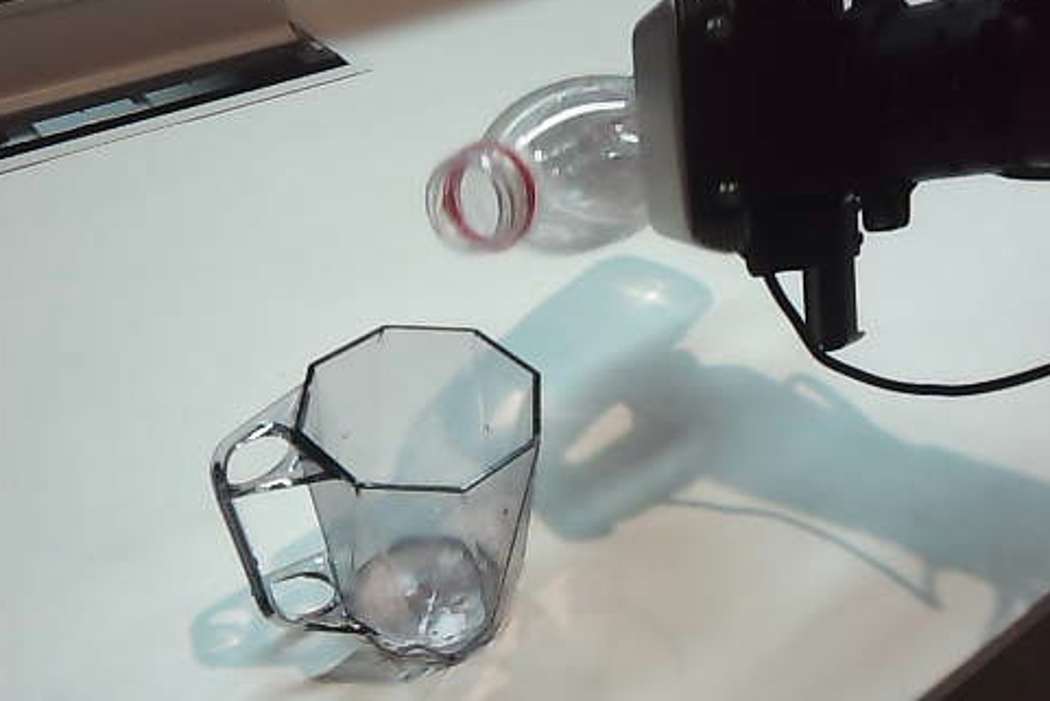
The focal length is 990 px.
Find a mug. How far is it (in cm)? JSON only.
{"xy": [409, 429], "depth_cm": 35.5}
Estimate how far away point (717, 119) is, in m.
0.306
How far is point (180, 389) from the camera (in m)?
0.470
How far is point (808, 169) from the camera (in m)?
0.317
